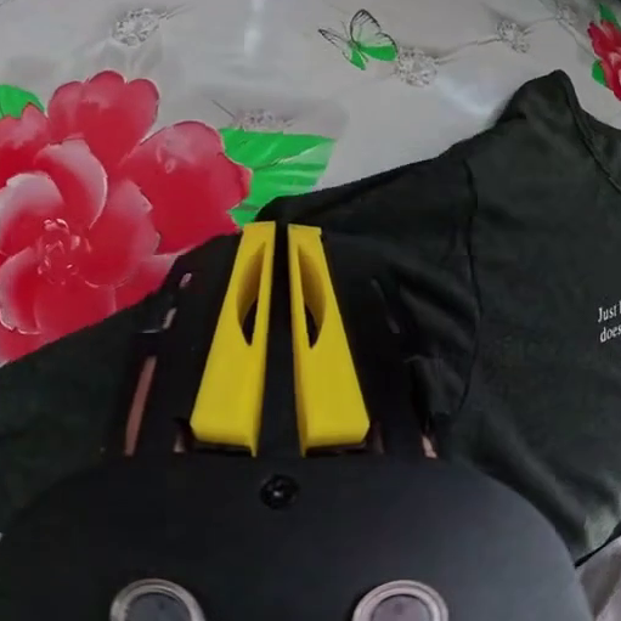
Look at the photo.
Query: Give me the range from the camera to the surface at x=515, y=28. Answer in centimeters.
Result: roughly 20.1 cm
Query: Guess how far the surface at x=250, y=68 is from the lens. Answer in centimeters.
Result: roughly 17.5 cm
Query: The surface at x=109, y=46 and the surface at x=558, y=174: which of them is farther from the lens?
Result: the surface at x=558, y=174
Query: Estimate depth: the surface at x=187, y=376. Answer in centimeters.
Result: roughly 7.4 cm
